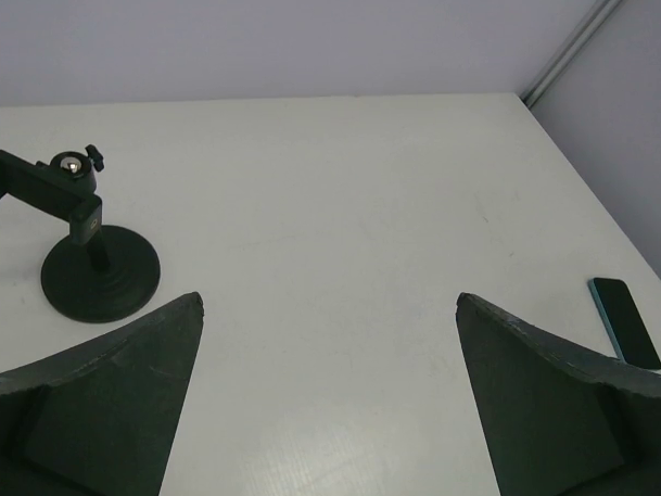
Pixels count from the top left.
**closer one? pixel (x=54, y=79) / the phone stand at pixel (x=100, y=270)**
phone stand at pixel (x=100, y=270)

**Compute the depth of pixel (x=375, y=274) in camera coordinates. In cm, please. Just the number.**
55.8

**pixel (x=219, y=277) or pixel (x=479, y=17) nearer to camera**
pixel (x=219, y=277)

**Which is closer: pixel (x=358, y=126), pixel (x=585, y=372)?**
pixel (x=585, y=372)

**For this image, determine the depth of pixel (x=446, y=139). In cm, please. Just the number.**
75.5

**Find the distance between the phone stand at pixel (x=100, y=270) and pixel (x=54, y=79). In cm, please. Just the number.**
26.8

